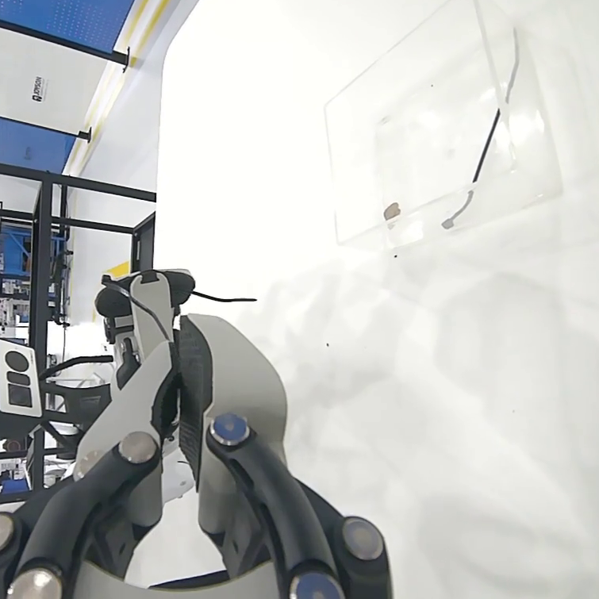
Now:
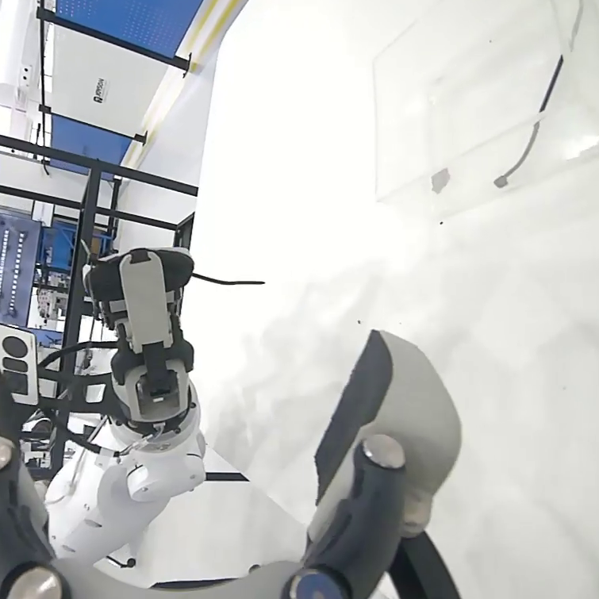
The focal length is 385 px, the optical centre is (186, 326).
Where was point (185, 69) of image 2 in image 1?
[124, 64]
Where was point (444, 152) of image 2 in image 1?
[394, 187]
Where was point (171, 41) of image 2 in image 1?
[108, 36]
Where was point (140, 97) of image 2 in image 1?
[81, 93]
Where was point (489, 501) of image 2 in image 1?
[452, 507]
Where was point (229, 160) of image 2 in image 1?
[187, 176]
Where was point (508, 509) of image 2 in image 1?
[469, 515]
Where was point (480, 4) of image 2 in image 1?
[421, 48]
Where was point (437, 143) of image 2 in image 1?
[387, 180]
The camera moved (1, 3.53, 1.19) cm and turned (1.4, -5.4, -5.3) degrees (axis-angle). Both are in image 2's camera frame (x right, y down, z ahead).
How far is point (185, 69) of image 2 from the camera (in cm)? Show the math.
Match in image 1: (124, 64)
Lens distortion: too large to triangulate
Depth by eye ≈ 278.3 cm
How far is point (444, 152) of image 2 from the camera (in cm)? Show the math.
Match in image 1: (394, 187)
Lens distortion: too large to triangulate
Depth by eye ≈ 21.3 cm
